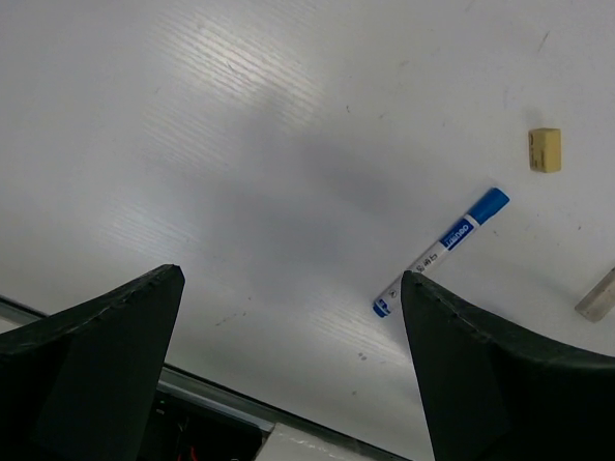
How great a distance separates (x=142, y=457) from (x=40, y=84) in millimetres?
283

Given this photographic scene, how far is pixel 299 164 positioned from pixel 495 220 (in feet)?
0.569

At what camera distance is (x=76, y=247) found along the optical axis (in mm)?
318

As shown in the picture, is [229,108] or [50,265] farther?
[50,265]

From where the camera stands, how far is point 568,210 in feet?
1.143

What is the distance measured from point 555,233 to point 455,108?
14.7 centimetres

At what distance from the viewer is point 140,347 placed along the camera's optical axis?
0.115 metres

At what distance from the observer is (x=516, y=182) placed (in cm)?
33.6

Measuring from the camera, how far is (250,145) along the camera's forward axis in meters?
0.308

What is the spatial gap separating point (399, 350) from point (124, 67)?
1.060 ft

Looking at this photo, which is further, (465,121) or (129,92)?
(465,121)

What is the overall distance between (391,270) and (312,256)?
0.070 metres

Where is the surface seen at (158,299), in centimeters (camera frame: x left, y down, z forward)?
(4.7, 2.2, 12.9)

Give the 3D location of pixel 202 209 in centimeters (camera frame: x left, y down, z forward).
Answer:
(8.2, -1.6, 31.9)

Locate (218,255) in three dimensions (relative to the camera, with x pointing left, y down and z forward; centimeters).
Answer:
(7.2, 2.0, 33.1)

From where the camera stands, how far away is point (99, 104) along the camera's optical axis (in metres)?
0.290

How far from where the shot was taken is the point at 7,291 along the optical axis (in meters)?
0.324

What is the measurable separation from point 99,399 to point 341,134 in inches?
10.12

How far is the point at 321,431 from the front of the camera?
393 millimetres

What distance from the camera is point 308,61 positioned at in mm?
295

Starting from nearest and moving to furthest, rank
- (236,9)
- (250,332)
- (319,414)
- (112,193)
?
1. (236,9)
2. (112,193)
3. (250,332)
4. (319,414)

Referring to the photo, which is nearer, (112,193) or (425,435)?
(112,193)

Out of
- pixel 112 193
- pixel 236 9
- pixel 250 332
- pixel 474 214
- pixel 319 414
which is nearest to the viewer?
pixel 236 9
